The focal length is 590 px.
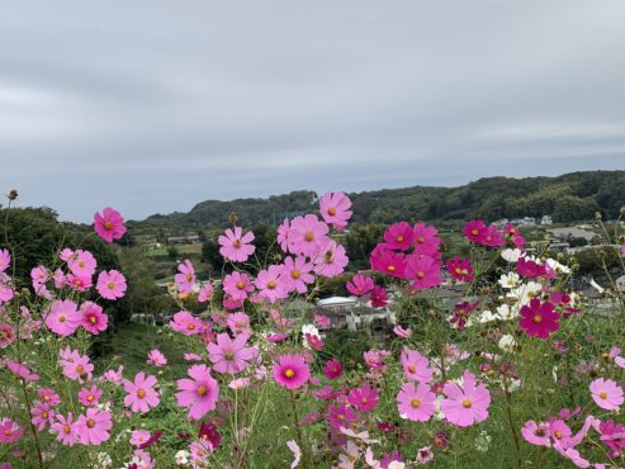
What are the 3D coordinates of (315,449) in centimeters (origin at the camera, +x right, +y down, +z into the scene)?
(1, 65, 175)

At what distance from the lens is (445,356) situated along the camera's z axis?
5.85 ft

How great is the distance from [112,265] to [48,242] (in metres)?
8.24

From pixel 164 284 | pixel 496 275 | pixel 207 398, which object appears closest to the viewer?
pixel 207 398

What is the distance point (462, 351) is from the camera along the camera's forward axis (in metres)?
2.17

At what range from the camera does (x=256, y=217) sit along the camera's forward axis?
241 centimetres

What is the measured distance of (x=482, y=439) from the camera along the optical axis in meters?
1.99

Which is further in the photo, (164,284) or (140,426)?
(140,426)

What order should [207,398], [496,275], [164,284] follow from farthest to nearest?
[496,275]
[164,284]
[207,398]

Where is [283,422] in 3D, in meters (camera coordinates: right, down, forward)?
(-0.10, 0.67, 2.04)

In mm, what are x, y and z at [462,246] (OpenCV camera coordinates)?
(513, 46, 2076)

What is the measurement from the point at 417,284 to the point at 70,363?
1.09 metres

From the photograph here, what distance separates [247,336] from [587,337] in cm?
172

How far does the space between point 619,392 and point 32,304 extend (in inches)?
73.1

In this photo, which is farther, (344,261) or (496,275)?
(496,275)

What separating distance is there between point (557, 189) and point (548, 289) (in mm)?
4248

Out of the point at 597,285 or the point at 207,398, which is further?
the point at 597,285

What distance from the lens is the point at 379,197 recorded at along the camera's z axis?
403 inches

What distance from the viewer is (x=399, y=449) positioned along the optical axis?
1.74 meters

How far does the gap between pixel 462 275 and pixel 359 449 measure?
0.65 metres

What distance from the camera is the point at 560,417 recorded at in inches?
65.5

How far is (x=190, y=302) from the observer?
194 centimetres

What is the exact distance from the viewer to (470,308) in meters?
1.95
